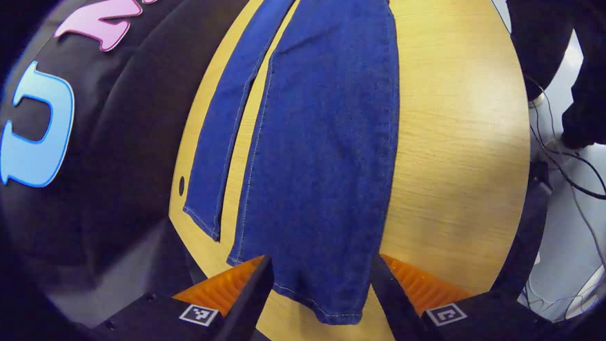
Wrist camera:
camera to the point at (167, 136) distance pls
21.8 inches.
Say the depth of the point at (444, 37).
4.8 inches.
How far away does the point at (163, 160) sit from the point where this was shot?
22.1 inches.
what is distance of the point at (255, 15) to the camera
16.3 inches.
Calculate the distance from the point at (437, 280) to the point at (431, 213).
2.0 inches.
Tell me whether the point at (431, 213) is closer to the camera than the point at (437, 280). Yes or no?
No.
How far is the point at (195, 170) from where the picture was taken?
16.3 inches.
